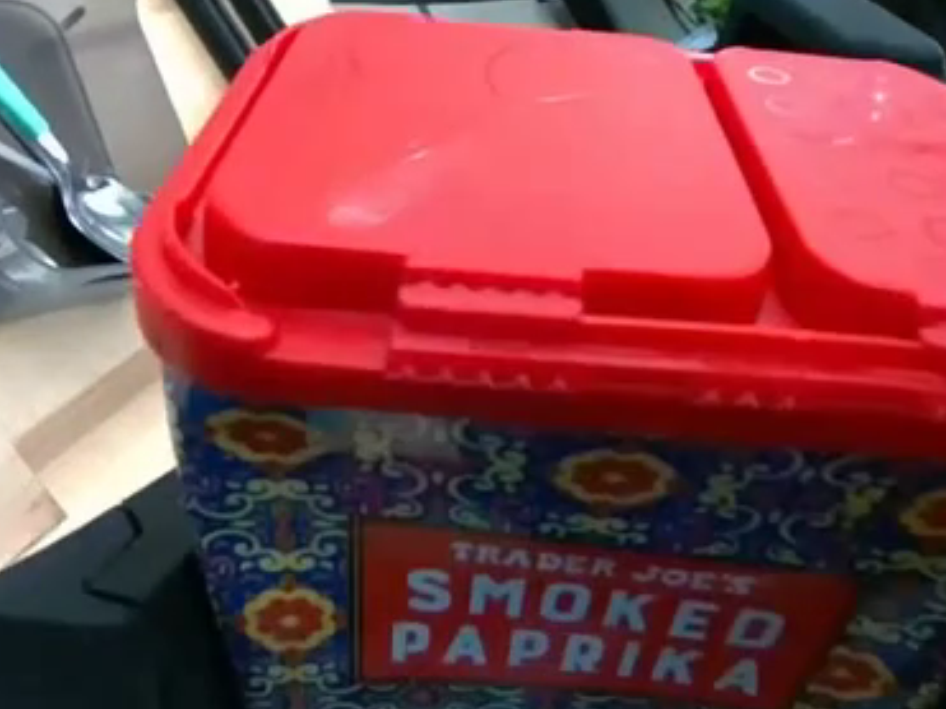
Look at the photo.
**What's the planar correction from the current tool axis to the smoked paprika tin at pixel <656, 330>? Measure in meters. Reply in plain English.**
0.002 m to the right and 0.036 m up, then it's aligned.

